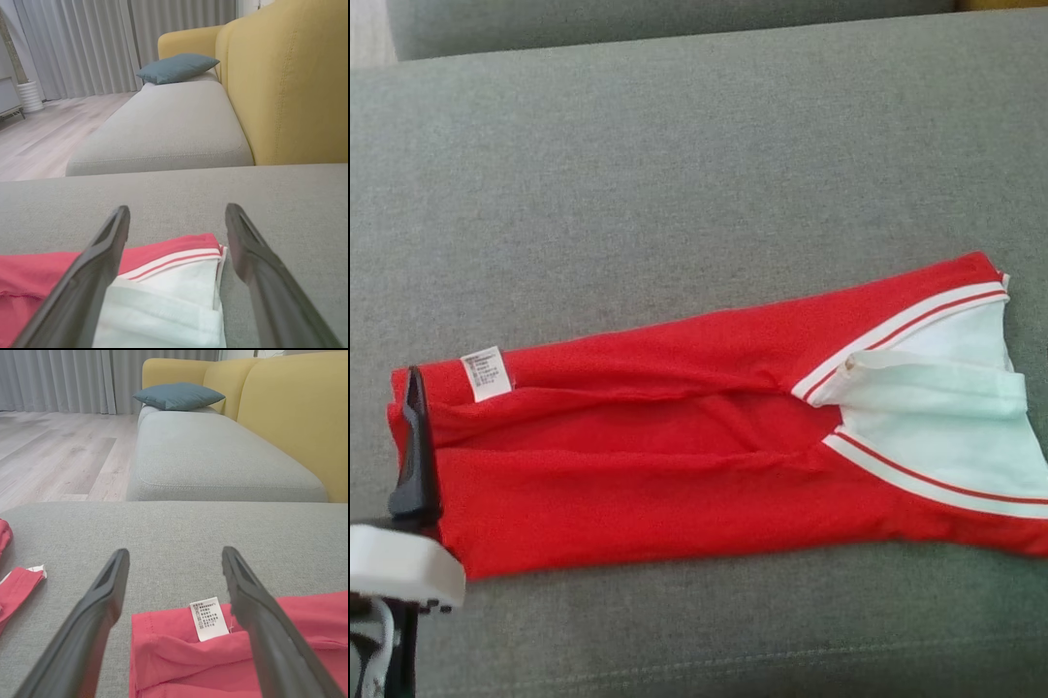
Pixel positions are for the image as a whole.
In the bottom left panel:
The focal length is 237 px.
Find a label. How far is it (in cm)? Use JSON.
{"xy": [209, 618], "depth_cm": 20.0}
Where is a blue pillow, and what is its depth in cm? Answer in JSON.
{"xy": [179, 395], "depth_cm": 152.4}
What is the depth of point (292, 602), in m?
0.214
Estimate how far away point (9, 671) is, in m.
0.185
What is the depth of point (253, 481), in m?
0.625
